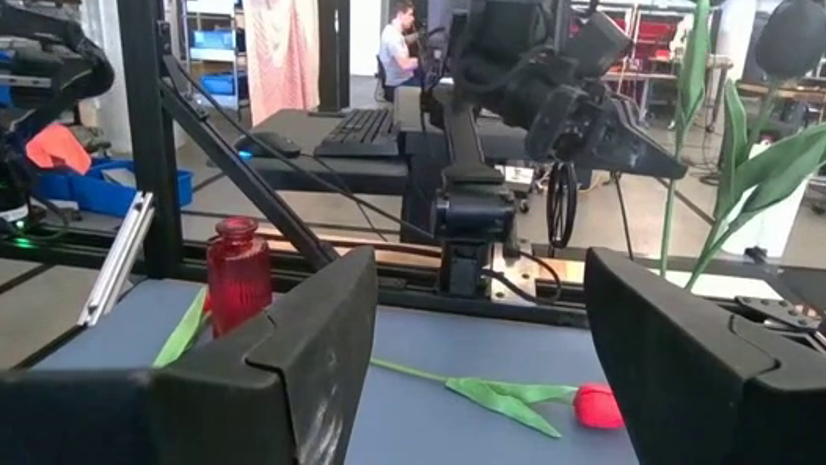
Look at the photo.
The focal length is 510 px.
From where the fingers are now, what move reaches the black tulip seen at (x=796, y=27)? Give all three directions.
0.18 meters right, 0.04 meters up, 0.18 meters forward
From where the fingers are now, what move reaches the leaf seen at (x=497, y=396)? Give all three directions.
0.04 meters right, 0.27 meters down, 0.25 meters forward
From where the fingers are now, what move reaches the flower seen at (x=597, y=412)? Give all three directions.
0.12 meters right, 0.26 meters down, 0.22 meters forward
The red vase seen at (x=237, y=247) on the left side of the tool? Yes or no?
yes
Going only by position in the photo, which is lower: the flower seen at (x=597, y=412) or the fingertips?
the flower seen at (x=597, y=412)
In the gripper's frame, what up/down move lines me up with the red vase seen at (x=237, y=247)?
0.15 meters down
